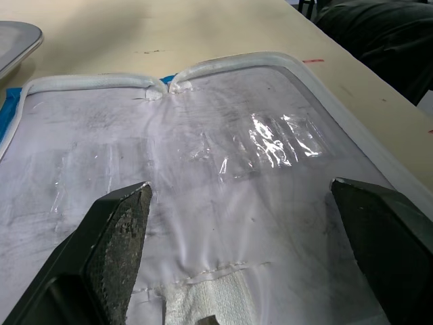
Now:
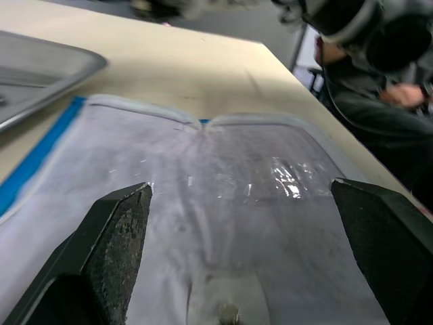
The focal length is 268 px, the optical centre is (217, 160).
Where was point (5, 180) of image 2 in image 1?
out of view
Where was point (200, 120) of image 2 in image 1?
[163, 80]
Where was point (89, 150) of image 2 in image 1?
[31, 155]
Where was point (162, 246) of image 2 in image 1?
hidden
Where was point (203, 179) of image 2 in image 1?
[172, 161]
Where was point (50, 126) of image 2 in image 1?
out of view
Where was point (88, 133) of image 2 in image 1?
[29, 132]
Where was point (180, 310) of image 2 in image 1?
out of view
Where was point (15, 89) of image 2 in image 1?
out of view
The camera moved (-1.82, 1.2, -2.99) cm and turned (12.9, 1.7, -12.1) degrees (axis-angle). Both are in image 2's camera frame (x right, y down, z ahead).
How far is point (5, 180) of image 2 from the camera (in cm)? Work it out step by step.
Same point in image 1: out of view, so can't triangulate
Depth by eye: about 12.2 cm
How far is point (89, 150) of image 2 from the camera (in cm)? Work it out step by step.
Same point in image 1: (31, 155)
Lens distortion: small
Without the rotation = (31, 155) rotated by (-12.9, -1.7, 12.1) degrees = (17, 175)
Parallax in x = 17 - 89 = -72 px
Pixels from centre = 17 - 217 = -200 px
Depth = (focal length * move right - pixels from centre * move ahead) / parallax = (268 * (-1.82) - (-200) * (-2.99)) / (-72) = (-487.76 - 598) / (-72) = -1085.76 / (-72) = 15.1 cm
